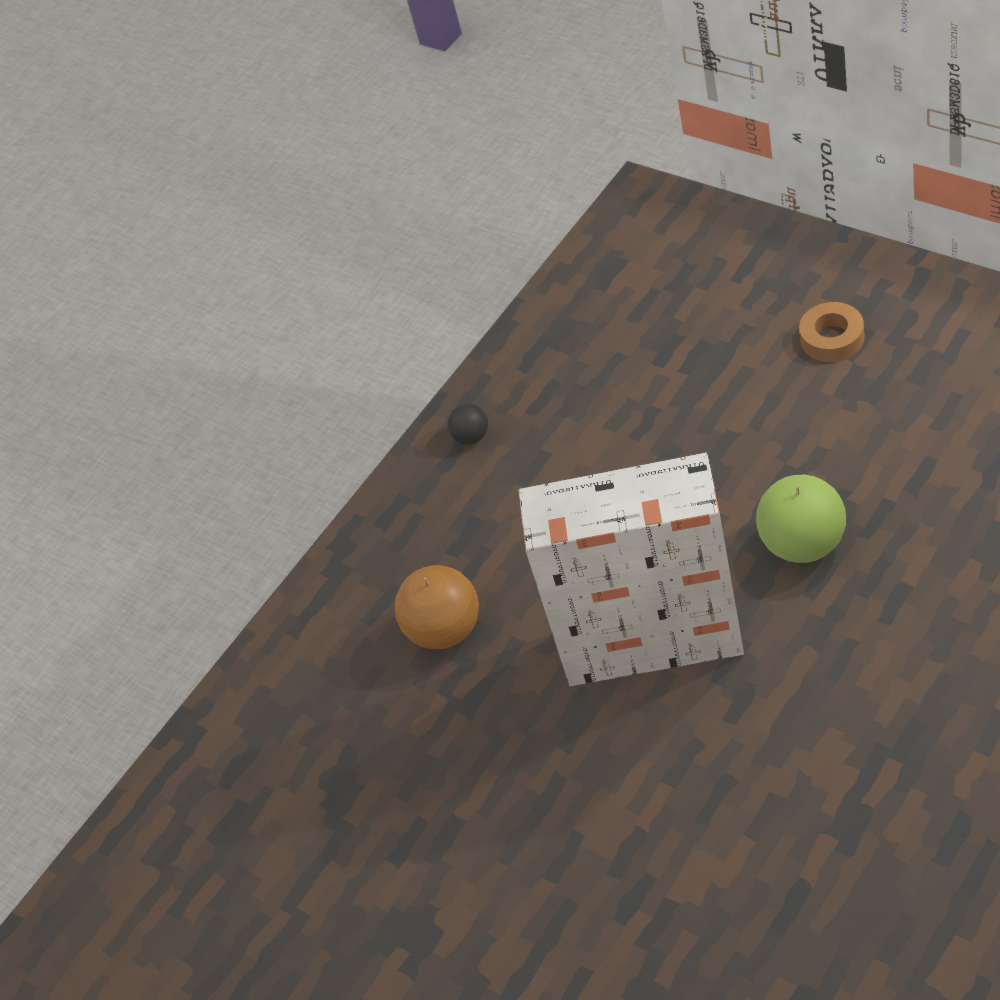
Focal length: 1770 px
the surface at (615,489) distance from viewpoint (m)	1.41
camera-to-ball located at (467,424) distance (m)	1.71
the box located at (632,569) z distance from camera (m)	1.42
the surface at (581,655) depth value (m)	1.51
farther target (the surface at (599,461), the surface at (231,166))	surface at (231,166)
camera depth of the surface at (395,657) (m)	1.60
